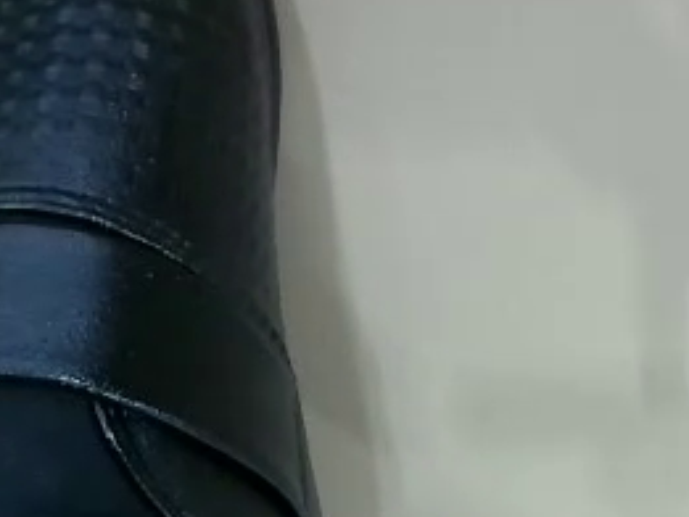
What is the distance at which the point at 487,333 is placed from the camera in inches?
7.60

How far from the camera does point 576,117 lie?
187mm

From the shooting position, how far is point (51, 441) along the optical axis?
10.5 centimetres

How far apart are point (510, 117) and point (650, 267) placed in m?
0.041

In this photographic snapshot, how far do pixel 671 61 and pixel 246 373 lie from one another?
10.9 centimetres

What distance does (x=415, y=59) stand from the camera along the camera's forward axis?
192 millimetres

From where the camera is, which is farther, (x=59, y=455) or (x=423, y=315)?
(x=423, y=315)

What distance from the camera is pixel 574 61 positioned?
18.7 cm

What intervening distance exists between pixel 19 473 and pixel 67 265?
0.028 metres

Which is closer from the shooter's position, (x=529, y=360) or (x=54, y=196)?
(x=54, y=196)

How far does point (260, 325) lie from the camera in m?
0.141

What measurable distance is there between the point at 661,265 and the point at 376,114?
6.5 cm

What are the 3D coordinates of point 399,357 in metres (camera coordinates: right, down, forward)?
(0.011, 0.020, 0.196)

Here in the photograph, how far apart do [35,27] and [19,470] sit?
0.069 m

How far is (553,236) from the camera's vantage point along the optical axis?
19.0 centimetres

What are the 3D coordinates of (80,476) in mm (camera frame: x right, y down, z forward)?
(-30, 24, 105)

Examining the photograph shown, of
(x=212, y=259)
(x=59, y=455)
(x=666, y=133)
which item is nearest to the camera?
(x=59, y=455)

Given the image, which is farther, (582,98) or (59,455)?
(582,98)

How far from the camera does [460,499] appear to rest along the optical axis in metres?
0.196

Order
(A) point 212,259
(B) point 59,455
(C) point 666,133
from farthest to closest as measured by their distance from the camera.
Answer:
(C) point 666,133, (A) point 212,259, (B) point 59,455

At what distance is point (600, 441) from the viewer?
19.0 centimetres

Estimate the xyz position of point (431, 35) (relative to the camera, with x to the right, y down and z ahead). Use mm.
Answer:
(17, -45, 191)

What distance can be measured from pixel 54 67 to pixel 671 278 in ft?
0.405
